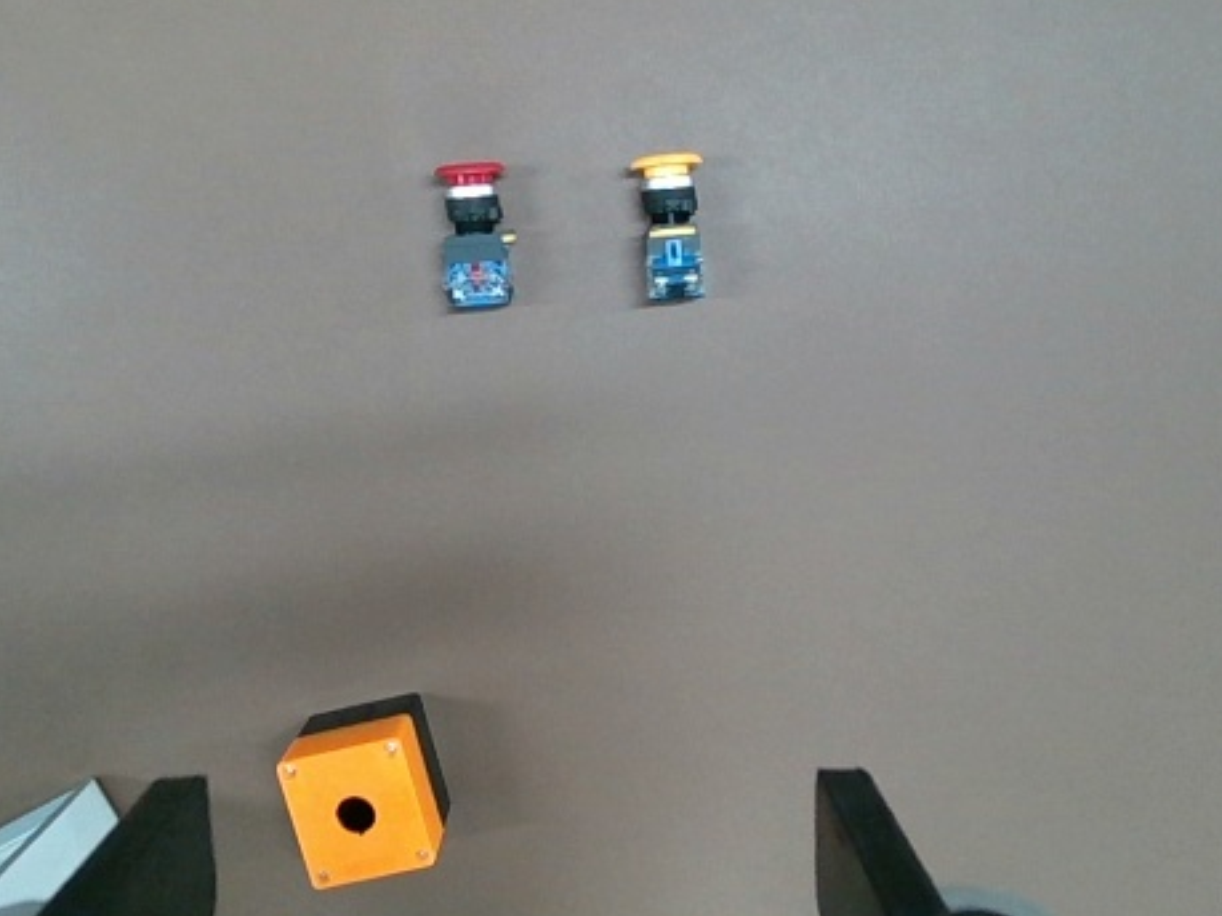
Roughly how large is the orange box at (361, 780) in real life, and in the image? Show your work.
Physical span ≈ 9.6 cm
Opposite edges: (343, 709), (385, 874)
Span in pixels = √((385 − 343)² + (874 − 709)²) = 170 px
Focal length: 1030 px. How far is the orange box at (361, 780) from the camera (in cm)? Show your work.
Depth = focal length × physical span / span in pixels = 1030 × 9.6 / 170 = 58.2 cm
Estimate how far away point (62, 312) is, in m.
0.60
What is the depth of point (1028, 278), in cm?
57.6
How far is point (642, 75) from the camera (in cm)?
56.8
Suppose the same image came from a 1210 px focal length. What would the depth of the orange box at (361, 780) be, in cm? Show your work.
Depth = focal length × physical span / span in pixels = 1210 × 9.6 / 170 = 68.3 cm
